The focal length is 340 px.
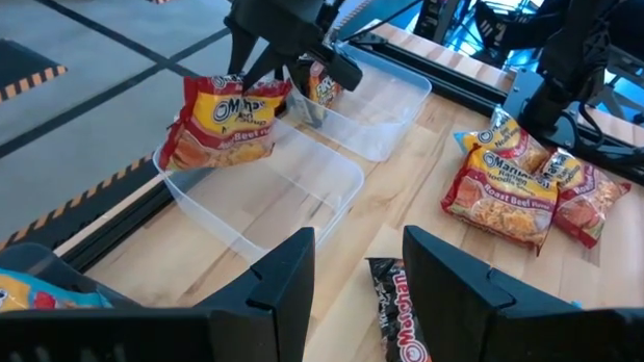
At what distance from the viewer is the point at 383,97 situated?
0.611 m

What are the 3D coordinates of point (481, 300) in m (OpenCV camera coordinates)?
(0.029, 0.022, 0.061)

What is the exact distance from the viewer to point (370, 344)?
33.5cm

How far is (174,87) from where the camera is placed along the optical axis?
1858 mm

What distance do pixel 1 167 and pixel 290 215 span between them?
1.603 m

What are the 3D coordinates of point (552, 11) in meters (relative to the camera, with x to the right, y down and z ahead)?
(1.392, -1.018, 1.994)

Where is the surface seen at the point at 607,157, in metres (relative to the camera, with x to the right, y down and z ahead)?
(0.474, -0.039, 0.548)

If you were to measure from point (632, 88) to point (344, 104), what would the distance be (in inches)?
106.69

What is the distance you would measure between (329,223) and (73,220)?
4.115 feet

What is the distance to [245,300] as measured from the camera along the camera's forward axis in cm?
6.1

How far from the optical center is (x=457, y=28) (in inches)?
91.50

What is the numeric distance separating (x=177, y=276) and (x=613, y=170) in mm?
680

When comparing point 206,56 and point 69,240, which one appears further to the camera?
point 206,56

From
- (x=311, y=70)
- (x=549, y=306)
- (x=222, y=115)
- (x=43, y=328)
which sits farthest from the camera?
(x=311, y=70)

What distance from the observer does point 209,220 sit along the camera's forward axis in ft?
1.326

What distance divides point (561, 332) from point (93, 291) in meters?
0.353

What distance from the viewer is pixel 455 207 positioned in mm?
438

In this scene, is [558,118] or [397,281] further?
[558,118]

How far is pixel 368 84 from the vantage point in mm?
630

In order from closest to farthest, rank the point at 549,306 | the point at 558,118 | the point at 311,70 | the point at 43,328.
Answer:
the point at 43,328 < the point at 549,306 < the point at 311,70 < the point at 558,118

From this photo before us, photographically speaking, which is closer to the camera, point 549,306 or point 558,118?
point 549,306

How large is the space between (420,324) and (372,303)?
11.43 inches

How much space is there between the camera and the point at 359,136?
483 millimetres
